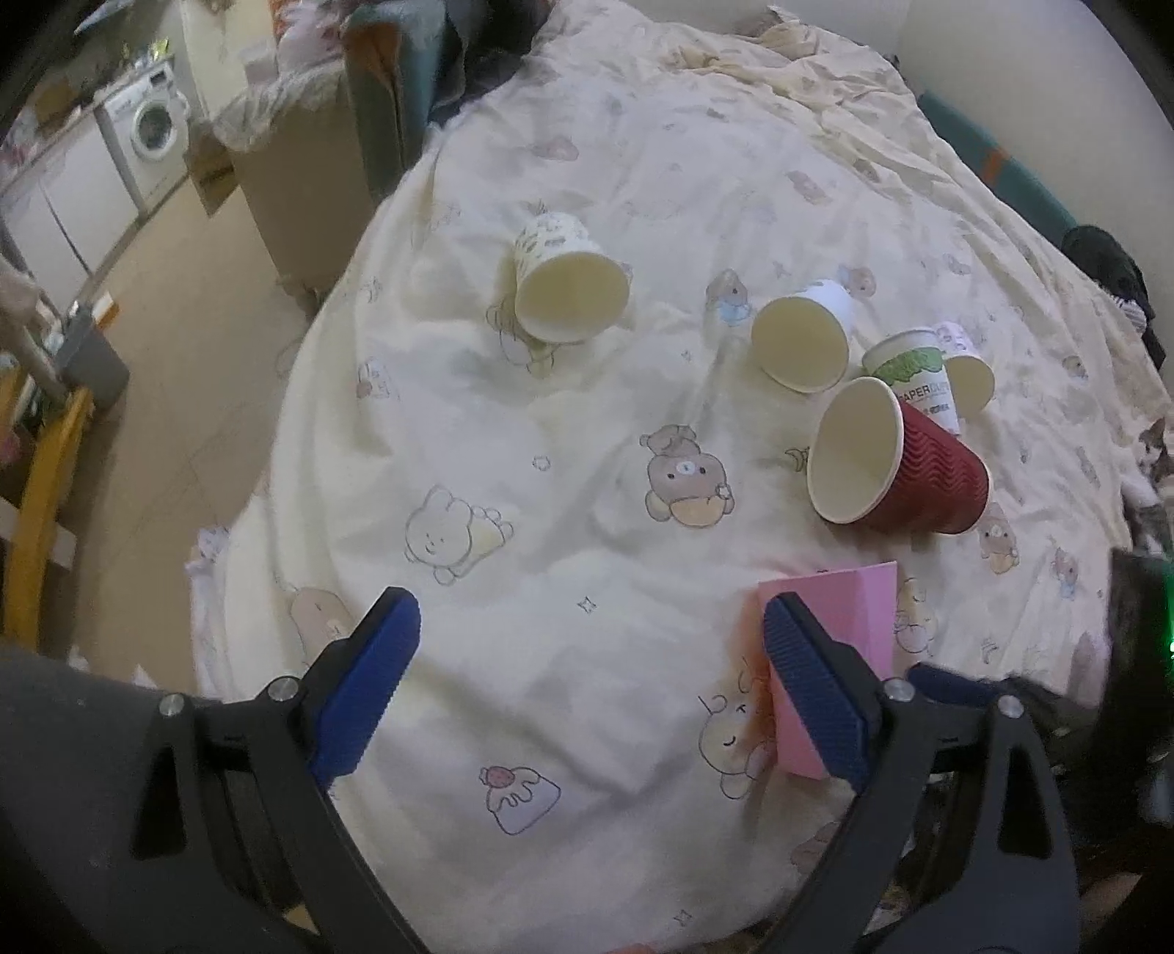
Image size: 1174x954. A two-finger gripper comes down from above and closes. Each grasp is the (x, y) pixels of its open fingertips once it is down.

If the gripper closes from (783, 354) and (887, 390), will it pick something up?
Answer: No

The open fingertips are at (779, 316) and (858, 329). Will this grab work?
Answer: No

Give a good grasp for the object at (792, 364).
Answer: [[759, 297], [868, 349]]

